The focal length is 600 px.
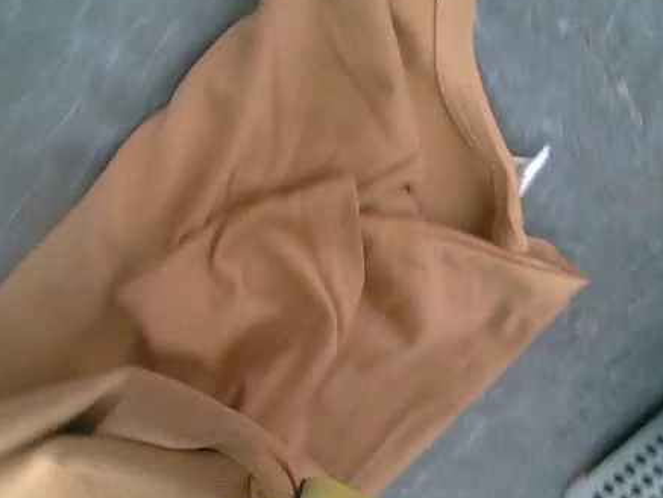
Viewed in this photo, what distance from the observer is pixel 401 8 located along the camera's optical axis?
0.198 m

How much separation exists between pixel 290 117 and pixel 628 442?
1.259ft

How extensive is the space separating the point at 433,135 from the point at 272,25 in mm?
79

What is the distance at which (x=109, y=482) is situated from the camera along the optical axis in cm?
16.6

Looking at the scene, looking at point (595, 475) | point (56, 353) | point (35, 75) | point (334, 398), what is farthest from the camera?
point (595, 475)

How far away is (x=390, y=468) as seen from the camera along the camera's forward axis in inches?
11.53

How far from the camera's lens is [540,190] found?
27.5cm

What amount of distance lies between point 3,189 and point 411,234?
145 mm

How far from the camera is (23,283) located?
16.5 cm

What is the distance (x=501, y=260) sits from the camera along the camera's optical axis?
26.6cm

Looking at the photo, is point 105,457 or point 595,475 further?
point 595,475

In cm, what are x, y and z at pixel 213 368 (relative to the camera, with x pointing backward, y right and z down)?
(-20.2, -4.1, 4.1)

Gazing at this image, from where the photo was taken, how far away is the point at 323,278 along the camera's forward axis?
21.8 cm

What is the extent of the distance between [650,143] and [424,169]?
14.1cm

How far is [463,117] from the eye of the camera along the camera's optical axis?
9.08 inches

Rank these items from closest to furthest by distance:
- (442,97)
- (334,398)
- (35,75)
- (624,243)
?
(35,75)
(442,97)
(334,398)
(624,243)

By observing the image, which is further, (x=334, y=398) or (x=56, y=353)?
(x=334, y=398)

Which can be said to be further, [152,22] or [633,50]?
[633,50]

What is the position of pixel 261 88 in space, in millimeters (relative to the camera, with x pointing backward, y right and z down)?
(-181, -21, -47)

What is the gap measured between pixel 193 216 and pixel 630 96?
8.15 inches

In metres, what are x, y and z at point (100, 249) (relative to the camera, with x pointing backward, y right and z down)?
(-0.172, -0.068, 0.000)

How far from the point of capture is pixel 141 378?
17.9 cm

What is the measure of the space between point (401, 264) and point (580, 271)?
0.128 m
